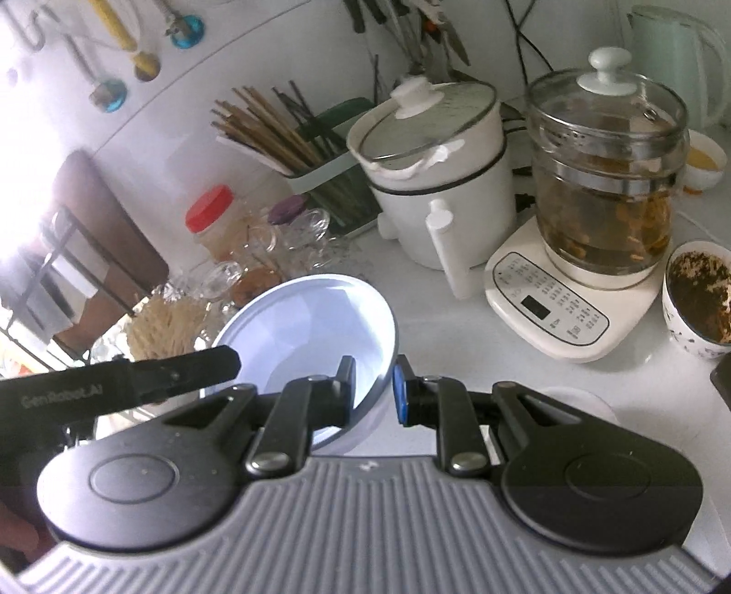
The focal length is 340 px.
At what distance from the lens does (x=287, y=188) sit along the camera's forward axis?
0.491 metres

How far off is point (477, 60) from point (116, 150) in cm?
63.3

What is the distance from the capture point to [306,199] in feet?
1.349

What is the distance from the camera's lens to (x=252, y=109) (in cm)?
39.3

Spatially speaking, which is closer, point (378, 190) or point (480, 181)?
point (480, 181)

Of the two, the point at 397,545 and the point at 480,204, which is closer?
the point at 397,545

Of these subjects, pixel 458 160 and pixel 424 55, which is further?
pixel 424 55

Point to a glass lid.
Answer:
[434, 122]

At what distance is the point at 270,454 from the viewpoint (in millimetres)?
56

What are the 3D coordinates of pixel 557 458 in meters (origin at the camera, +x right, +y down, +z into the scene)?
(0.036, 0.034, 0.051)

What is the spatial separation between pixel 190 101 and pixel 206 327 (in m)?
0.343

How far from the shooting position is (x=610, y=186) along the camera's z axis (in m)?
0.193

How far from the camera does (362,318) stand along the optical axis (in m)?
0.173

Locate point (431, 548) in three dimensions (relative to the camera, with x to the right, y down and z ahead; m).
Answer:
(0.008, 0.038, 0.036)

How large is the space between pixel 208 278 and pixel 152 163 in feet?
0.866

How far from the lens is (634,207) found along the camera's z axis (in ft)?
0.641

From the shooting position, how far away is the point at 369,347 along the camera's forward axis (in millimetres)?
170

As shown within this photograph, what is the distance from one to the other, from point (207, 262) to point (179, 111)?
299 millimetres
